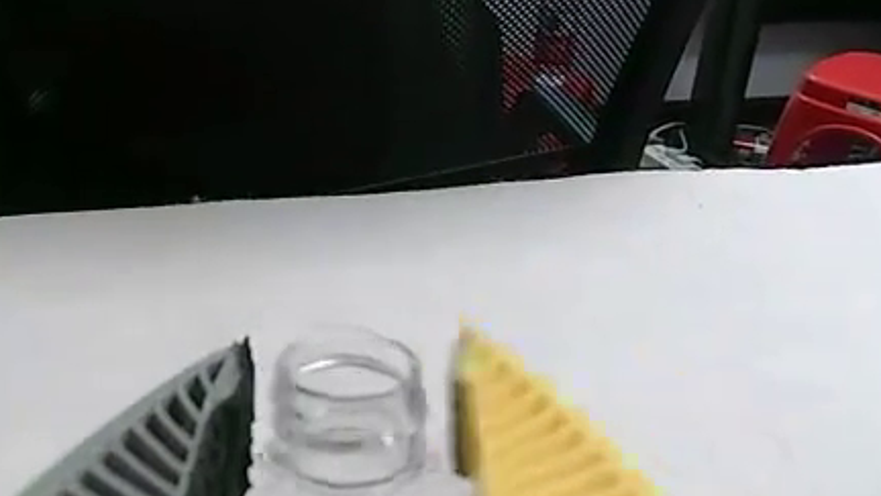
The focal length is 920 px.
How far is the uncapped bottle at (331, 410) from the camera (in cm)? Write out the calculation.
True span ~ 5.1 cm
Edges: (272, 410), (425, 410)
Span in pixels = 425 - 272 = 153 px
Depth = focal length * true span / span in pixels = 920 * 5.1 / 153 = 30.7 cm
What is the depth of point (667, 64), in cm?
56.4
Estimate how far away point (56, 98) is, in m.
0.534
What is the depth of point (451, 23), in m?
0.523
